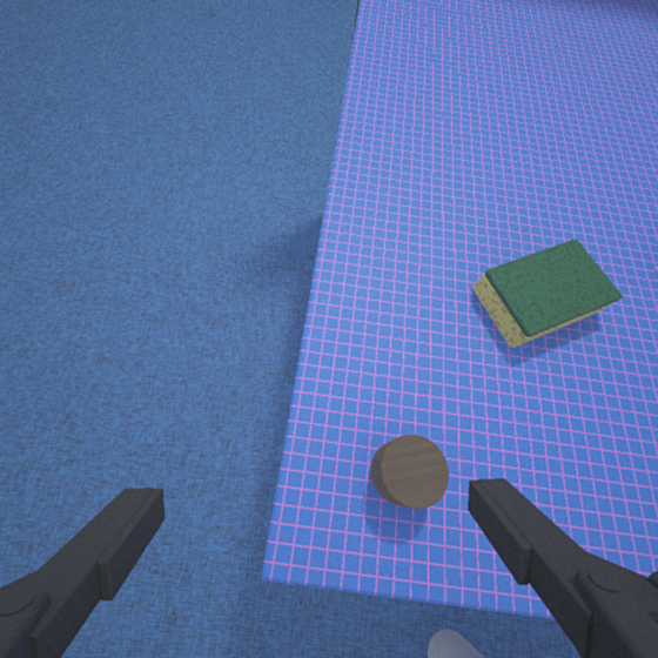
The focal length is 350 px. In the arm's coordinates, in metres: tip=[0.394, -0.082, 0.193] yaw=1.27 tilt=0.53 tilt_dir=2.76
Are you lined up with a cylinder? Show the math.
Cylinder: at (410, 471)
Where the gripper would land: (307, 489)
Offset right in the image ≈ 0.061 m
Offset up in the image ≈ 0.009 m
Image right, in the arm's axes = (cos(yaw), sin(yaw)) = (cos(1.27), sin(1.27)) = (0.296, 0.955)
Image up, in the arm's axes = (-sin(yaw), cos(yaw)) = (-0.955, 0.296)
Move = offset right · image right + offset up · image up = 0.061 · (0.296, 0.955) + 0.009 · (-0.955, 0.296) = (0.009, 0.061) m
Goal = tip + move = (0.394, -0.082) + (0.009, 0.061) = (0.403, -0.021) m
Length of the move = √(0.009² + 0.061²) = 0.062 m
Lined up (within 0.02 m)? 0.062 ≥ 0.02, so no
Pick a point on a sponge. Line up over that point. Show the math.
Sponge: at (544, 291)
Where the gripper would land: (307, 489)
Offset right in the image ≈ 0.185 m
Offset up in the image ≈ 0.138 m
Image right, in the arm's axes = (cos(yaw), sin(yaw)) = (cos(1.27), sin(1.27)) = (0.296, 0.955)
Image up, in the arm's axes = (-sin(yaw), cos(yaw)) = (-0.955, 0.296)
Move = offset right · image right + offset up · image up = 0.185 · (0.296, 0.955) + 0.138 · (-0.955, 0.296) = (-0.077, 0.218) m
Goal = tip + move = (0.394, -0.082) + (-0.077, 0.218) = (0.317, 0.136) m
Length of the move = √((-0.077)² + 0.218²) = 0.231 m
Lined up before the move (within 0.02 m)? 0.231 ≥ 0.02, so no
